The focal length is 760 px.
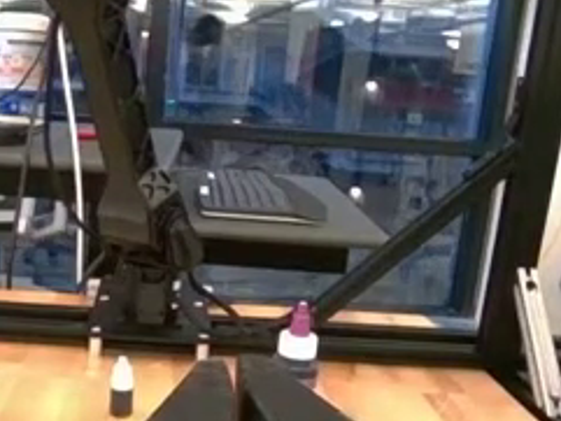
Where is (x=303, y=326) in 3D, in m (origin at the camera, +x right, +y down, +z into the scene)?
(0.016, 0.089, 0.580)

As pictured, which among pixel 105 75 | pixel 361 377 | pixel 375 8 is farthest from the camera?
pixel 375 8

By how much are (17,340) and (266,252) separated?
1.635 feet

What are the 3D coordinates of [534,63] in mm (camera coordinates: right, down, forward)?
(221, -129, 718)

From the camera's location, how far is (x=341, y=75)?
11.060 ft

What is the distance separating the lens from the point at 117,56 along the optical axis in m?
0.635

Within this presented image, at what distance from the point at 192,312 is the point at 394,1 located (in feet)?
9.204

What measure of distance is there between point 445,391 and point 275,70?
8.864 ft

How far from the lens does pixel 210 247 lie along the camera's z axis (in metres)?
1.155

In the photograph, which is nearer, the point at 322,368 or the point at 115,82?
the point at 115,82

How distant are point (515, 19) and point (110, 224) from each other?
302.5 cm

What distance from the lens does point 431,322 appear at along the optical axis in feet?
2.889

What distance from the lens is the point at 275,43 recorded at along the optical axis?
129.88 inches

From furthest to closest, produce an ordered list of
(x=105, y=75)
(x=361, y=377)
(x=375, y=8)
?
(x=375, y=8) → (x=361, y=377) → (x=105, y=75)

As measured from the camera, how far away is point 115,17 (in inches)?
24.24

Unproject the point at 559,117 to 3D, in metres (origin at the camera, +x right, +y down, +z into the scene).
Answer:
(0.252, -0.084, 0.743)

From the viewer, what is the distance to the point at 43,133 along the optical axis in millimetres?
1161

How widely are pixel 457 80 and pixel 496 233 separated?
2779mm

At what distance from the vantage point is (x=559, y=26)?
26.97 inches

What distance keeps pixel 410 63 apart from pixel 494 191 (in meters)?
2.669

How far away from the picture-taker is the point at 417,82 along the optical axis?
3.430m

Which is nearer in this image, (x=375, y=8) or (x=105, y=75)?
(x=105, y=75)

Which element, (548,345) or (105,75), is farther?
(548,345)
